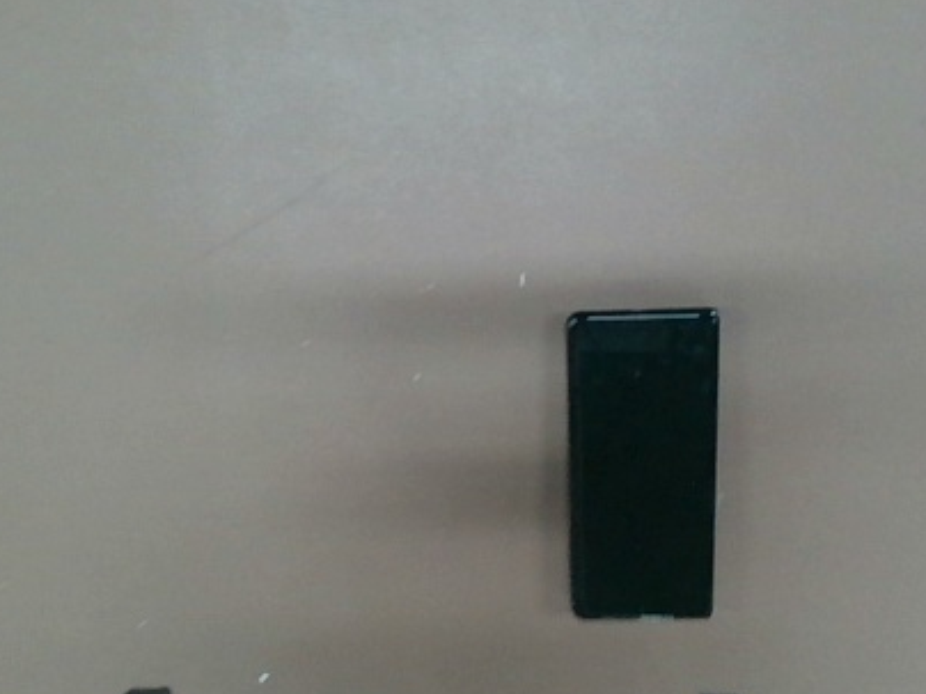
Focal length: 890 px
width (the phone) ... 7.0 cm
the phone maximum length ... 15.3 cm
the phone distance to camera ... 41.5 cm
